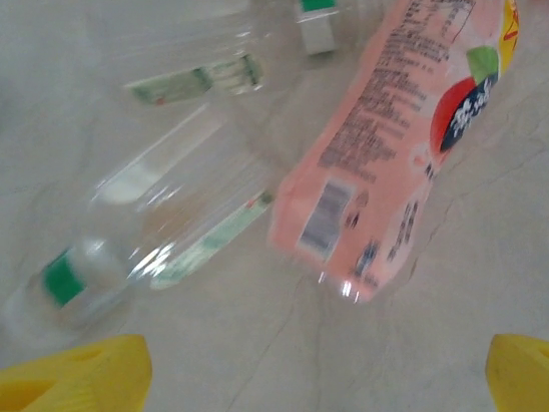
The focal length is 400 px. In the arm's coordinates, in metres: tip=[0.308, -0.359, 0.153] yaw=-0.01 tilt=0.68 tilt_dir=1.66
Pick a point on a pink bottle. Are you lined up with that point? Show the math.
Pink bottle: at (348, 208)
Going straight down, the gripper lands at: (337, 321)
Error right in the image ≈ 0.007 m
Error up in the image ≈ 0.050 m
Image right, in the arm's axes = (cos(yaw), sin(yaw)) = (cos(-0.01), sin(-0.01)) = (1.000, -0.010)
Image up, in the arm's axes = (-sin(yaw), cos(yaw)) = (0.010, 1.000)
Move = error right × image right + error up × image up = 0.007 × (1.000, -0.010) + 0.050 × (0.010, 1.000) = (0.007, 0.050) m
New position = tip + move = (0.308, -0.359) + (0.007, 0.050) = (0.315, -0.309) m
Length of the move = √(0.007² + 0.050²) = 0.050 m
Lined up (within 0.02 m)? 0.050 ≥ 0.02, so no
